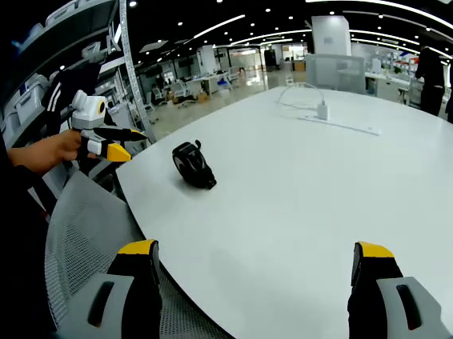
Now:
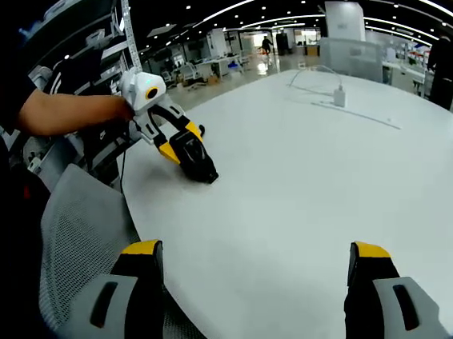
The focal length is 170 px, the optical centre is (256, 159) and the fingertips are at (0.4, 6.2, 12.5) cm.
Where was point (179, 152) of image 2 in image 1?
[182, 161]
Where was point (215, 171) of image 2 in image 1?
[214, 178]
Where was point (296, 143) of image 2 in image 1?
[284, 153]
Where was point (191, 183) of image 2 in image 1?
[192, 189]
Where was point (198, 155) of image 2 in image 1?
[199, 164]
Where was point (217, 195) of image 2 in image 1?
[216, 202]
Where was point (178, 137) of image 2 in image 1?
[181, 148]
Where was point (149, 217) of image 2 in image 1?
[154, 220]
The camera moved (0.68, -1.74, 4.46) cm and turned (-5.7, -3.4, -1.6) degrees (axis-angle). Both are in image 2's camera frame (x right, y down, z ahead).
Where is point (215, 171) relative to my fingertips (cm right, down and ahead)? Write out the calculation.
Same point in image 1: (214, 178)
Lens distortion: too large to triangulate
Depth by eye ≈ 30.2 cm
Right of the camera ≈ -7.4 cm
Down from the camera ≈ 2.0 cm
From the fingertips = (right, down, depth) − fingertips = (-7.4, 2.0, 30.2) − (0.4, 6.2, 12.5) = (-7.8, -4.2, 17.7) cm
Between the fingers? no
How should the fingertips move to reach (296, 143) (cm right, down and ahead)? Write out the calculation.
Same point in image 1: (284, 153)
Lens distortion: small
Without the rotation = (284, 153) rotated by (5.7, 3.4, 1.6) degrees = (295, 137)
Parallax in y = 137 − 143 = -6 px, too small to triangulate
Depth by eye ≈ 35.1 cm
Right of the camera ≈ 8.5 cm
Down from the camera ≈ -3.5 cm
From the fingertips = (right, down, depth) − fingertips = (8.5, -3.5, 35.1) − (0.4, 6.2, 12.5) = (8.1, -9.7, 22.6) cm
Between the fingers? no
